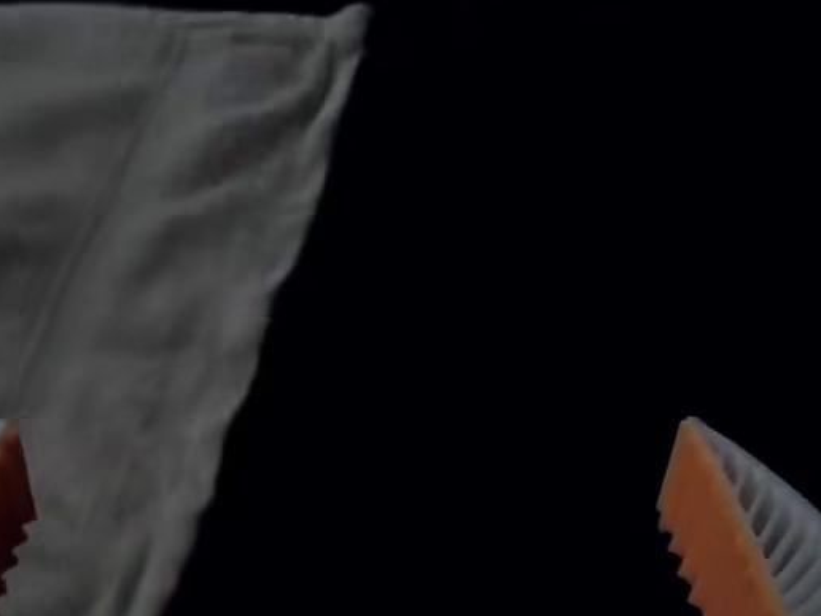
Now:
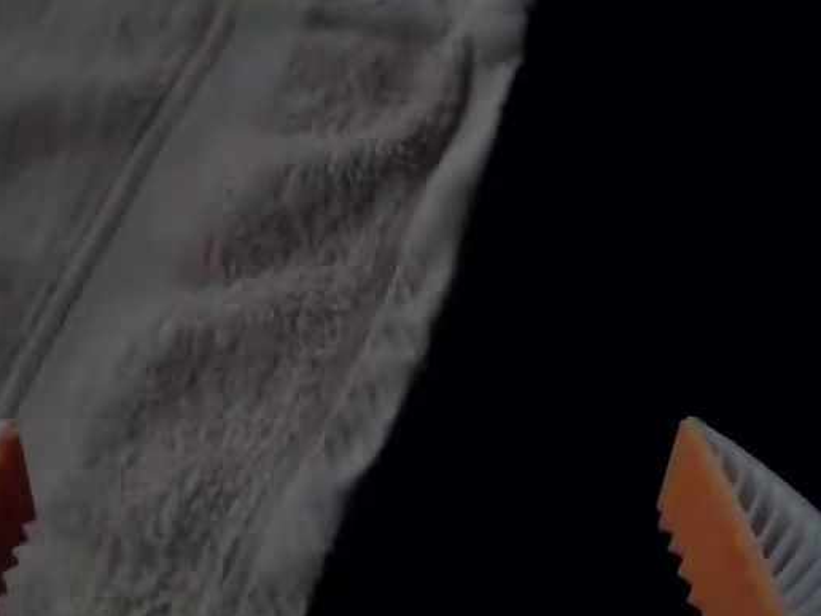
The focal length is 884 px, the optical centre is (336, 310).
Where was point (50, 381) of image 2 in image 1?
[85, 269]
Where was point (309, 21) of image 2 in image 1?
[235, 41]
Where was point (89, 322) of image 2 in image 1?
[108, 231]
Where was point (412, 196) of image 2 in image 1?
[300, 137]
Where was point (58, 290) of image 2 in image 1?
[86, 217]
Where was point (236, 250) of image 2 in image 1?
[196, 179]
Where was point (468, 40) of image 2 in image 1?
[331, 43]
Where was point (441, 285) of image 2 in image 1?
[320, 184]
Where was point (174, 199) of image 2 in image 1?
[156, 156]
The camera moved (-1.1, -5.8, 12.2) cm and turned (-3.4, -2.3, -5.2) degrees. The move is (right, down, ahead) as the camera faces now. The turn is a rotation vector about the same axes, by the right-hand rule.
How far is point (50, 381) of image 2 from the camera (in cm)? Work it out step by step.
Match in image 1: (85, 269)
Lens distortion: too large to triangulate
Depth ≈ 19.6 cm
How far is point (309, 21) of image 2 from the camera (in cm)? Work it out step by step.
Match in image 1: (235, 41)
Lens distortion: too large to triangulate
Depth ≈ 22.8 cm
